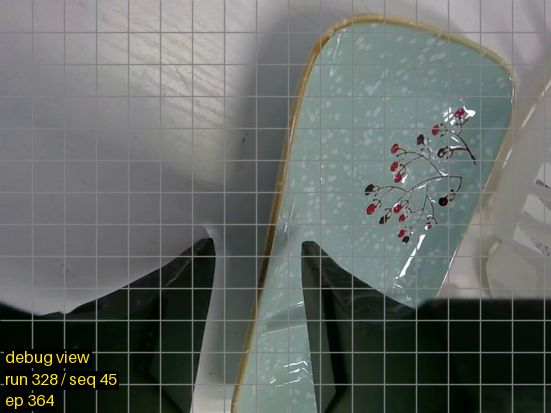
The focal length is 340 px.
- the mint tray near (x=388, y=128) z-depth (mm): 164
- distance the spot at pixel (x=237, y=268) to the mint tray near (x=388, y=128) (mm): 101
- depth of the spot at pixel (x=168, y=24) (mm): 108
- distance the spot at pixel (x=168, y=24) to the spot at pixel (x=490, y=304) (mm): 116
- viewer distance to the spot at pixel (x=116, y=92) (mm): 109
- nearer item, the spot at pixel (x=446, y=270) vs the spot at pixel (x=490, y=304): spot at pixel (x=490, y=304)
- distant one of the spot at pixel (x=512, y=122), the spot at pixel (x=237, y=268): spot at pixel (x=512, y=122)
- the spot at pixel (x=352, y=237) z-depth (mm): 187
